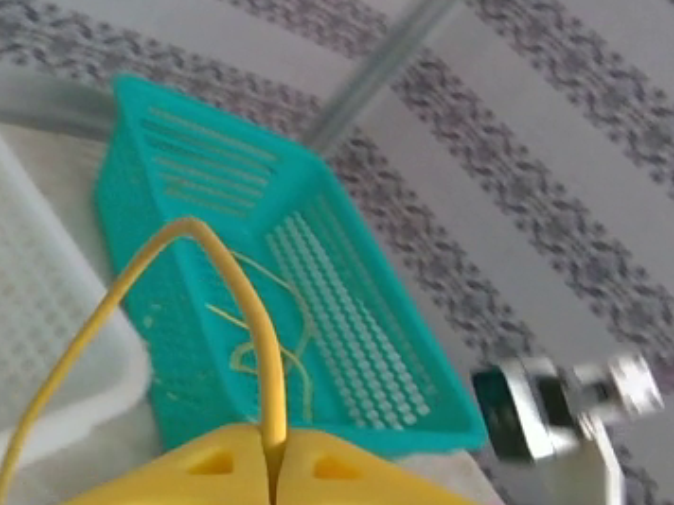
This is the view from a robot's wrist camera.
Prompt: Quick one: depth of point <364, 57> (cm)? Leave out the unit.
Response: 92.7

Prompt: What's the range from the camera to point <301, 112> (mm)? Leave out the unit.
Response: 948

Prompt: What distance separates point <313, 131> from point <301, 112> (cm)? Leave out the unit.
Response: 3.5

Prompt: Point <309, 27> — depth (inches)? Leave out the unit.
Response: 32.5

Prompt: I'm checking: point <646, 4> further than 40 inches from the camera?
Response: nope

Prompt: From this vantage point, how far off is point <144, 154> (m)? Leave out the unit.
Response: 0.536

